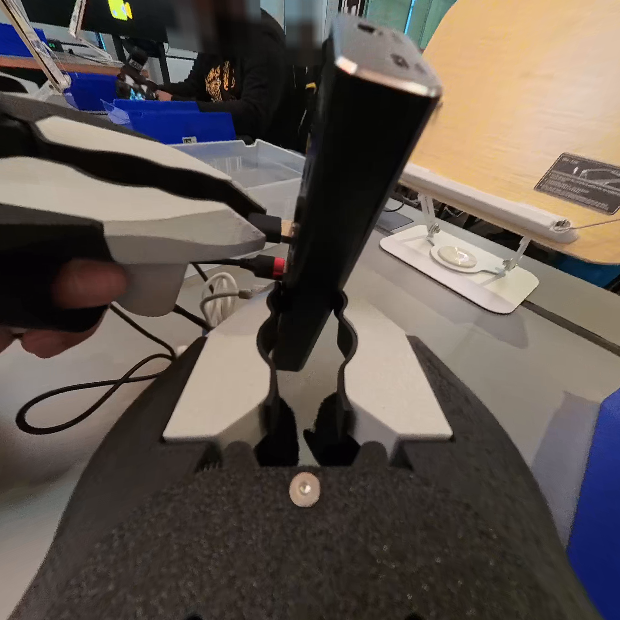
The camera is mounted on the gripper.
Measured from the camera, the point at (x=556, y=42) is 27.1 centimetres away.
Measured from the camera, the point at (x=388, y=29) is 7.2 centimetres away.
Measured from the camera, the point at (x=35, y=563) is 14.5 centimetres away.
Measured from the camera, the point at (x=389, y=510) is 4.7 centimetres away.
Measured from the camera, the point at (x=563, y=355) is 30.8 centimetres away.
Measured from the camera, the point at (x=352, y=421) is 7.1 centimetres away.
